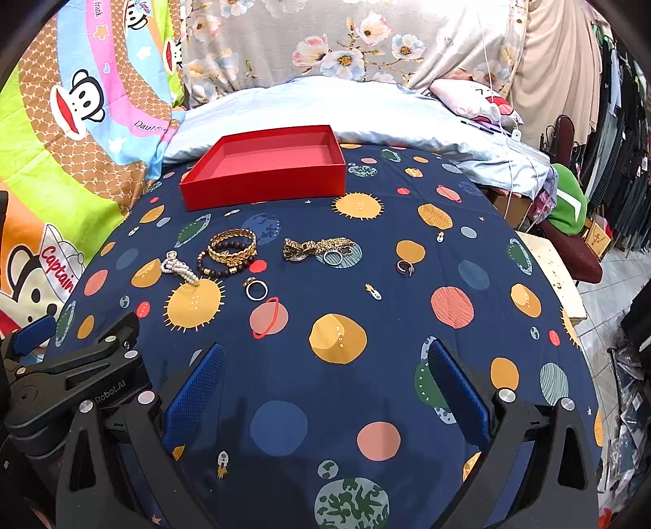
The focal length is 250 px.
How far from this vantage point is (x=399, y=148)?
0.52 metres

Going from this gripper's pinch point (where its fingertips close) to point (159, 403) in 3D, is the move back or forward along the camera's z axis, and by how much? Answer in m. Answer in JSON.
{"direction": "back", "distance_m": 0.067}

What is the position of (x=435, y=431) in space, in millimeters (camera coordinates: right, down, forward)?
(80, 116, 146)

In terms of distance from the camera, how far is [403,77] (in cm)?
96.3

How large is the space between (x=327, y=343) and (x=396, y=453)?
0.10 metres

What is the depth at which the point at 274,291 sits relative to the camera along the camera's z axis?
0.780 feet

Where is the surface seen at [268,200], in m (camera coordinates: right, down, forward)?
(-0.083, -0.104, 0.342)

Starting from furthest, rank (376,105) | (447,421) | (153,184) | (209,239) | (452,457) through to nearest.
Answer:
(376,105) → (153,184) → (209,239) → (447,421) → (452,457)

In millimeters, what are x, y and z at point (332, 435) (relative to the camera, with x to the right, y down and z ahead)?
(4, 112, 150)

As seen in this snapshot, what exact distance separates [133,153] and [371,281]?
587 millimetres

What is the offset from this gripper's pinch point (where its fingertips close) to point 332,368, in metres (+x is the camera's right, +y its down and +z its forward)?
(0.003, 0.036, 0.056)

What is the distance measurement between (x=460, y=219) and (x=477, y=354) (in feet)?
0.68

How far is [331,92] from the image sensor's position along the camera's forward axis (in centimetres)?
88.8

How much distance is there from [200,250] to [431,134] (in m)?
0.58

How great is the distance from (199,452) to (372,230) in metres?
0.29

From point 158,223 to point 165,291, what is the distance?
0.16m

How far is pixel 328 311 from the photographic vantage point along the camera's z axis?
0.728ft

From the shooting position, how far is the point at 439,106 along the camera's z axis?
2.930ft

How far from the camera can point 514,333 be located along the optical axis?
195 millimetres

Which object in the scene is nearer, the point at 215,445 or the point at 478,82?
the point at 215,445

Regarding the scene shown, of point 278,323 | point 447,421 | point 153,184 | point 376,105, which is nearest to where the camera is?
point 447,421

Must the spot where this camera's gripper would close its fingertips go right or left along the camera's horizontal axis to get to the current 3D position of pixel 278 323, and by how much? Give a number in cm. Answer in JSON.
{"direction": "left", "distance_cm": 4.3}

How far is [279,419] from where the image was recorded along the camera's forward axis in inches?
6.20

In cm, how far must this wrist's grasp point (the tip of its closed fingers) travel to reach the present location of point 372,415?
7.8

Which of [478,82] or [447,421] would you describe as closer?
[447,421]

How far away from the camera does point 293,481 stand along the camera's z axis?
0.413 feet

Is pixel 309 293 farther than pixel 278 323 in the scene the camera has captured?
Yes
